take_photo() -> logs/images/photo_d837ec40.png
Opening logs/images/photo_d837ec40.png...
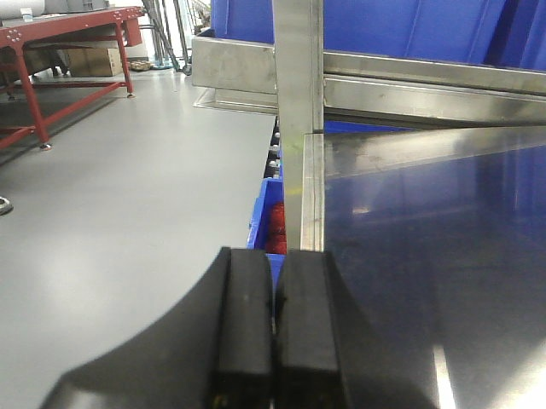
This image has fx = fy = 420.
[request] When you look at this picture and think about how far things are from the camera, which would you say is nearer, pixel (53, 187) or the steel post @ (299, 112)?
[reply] The steel post @ (299, 112).
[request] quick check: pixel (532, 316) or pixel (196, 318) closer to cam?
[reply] Pixel (196, 318).
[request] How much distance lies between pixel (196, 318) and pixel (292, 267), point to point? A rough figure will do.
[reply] 3cm.
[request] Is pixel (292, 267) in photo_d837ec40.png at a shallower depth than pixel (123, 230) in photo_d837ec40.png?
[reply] Yes.
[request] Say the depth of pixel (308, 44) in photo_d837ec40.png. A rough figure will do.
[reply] 55cm.
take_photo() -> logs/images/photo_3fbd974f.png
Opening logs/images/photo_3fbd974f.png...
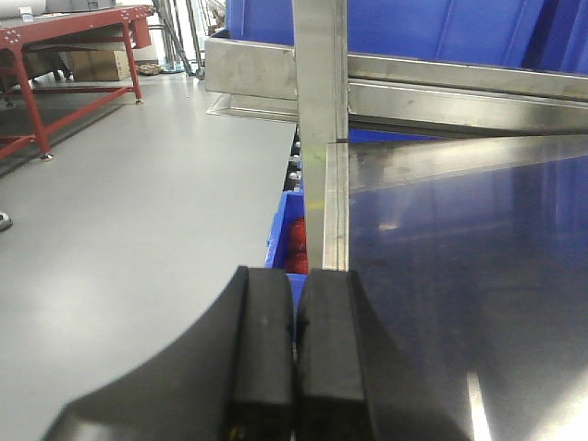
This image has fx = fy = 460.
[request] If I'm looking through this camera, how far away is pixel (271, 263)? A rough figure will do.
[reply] 90cm.
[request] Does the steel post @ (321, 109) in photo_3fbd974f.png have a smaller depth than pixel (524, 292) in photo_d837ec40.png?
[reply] No.
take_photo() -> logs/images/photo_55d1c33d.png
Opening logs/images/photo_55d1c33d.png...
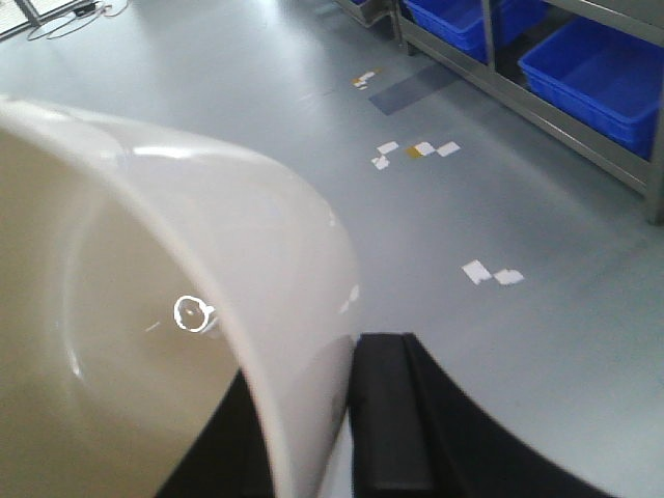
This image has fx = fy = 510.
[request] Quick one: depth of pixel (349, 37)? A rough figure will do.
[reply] 238cm.
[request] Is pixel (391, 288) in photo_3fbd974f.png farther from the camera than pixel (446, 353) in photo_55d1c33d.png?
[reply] No.
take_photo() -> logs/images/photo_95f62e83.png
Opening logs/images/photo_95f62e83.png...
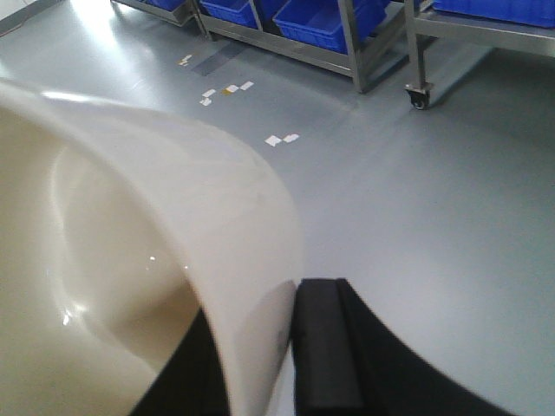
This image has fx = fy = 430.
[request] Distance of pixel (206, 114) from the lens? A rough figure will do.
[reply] 208cm.
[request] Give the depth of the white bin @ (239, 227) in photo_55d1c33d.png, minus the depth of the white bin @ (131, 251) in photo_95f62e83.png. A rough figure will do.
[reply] -8cm.
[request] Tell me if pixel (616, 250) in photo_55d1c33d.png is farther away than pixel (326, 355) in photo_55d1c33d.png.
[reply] Yes.
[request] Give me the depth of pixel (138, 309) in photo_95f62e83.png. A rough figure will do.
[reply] 18cm.
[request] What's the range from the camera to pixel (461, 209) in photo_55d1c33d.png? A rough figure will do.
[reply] 146cm.
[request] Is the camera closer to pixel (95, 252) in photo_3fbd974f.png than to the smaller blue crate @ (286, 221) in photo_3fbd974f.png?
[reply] No.
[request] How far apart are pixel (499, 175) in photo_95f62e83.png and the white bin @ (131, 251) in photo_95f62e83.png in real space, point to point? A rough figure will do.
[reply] 136cm.
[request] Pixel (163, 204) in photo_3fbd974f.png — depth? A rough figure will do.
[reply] 207cm.
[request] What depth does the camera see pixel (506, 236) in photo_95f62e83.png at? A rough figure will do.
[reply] 118cm.
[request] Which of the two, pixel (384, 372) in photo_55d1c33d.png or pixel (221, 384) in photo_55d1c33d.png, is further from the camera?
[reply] Pixel (221, 384) in photo_55d1c33d.png.
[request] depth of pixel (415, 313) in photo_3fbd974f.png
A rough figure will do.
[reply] 31cm.
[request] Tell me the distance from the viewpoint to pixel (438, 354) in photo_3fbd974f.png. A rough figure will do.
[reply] 28cm.
